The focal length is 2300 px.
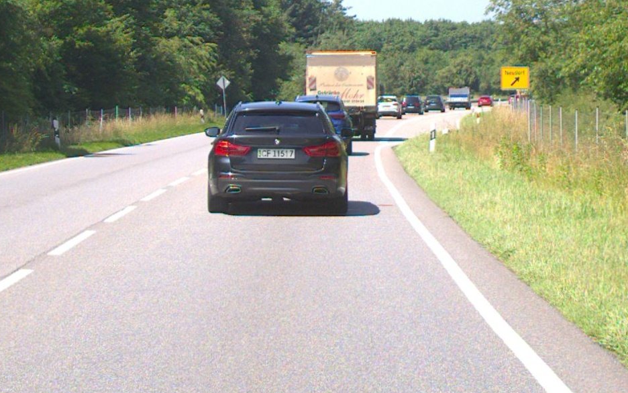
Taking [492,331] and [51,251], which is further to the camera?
[51,251]

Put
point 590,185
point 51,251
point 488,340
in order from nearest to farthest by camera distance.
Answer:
point 488,340 → point 51,251 → point 590,185

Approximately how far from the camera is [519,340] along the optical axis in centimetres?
1444

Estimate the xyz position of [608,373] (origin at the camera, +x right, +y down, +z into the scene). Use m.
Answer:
(1.64, 0.98, 12.82)

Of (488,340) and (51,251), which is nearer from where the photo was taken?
(488,340)

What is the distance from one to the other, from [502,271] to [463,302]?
305 cm

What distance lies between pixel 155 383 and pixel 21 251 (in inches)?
403

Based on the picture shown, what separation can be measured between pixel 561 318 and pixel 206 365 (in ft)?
12.3

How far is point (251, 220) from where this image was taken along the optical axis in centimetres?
2815

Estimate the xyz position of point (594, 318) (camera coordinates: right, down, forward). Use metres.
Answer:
(1.91, 0.82, 15.68)

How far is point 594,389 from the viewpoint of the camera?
12.1 metres

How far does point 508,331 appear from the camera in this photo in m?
15.1

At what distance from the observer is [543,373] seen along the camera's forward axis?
1285cm

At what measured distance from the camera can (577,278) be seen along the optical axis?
1839 cm

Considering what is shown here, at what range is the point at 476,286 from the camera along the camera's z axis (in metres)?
18.6

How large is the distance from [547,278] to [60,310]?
4.82 m

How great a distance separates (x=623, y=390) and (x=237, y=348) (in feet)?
9.42

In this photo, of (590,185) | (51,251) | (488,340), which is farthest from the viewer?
(590,185)

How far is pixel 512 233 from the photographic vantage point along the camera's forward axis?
24.0 meters

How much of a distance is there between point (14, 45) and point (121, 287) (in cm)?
5714

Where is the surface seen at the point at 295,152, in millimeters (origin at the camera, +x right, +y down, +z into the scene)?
(-230, -548, 29042)

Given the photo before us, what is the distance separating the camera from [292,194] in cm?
2900
